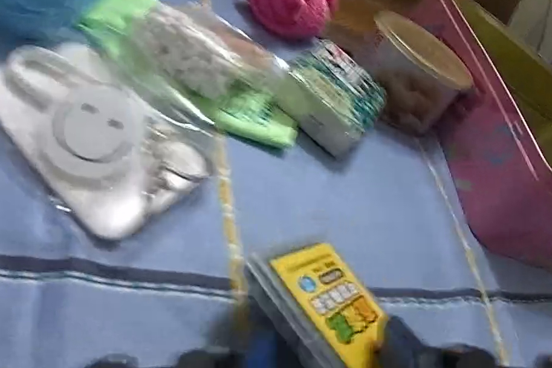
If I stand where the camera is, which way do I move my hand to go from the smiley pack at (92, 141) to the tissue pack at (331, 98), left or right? Right.
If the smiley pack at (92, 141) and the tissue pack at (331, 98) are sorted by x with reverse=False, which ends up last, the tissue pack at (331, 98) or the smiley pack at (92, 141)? The tissue pack.
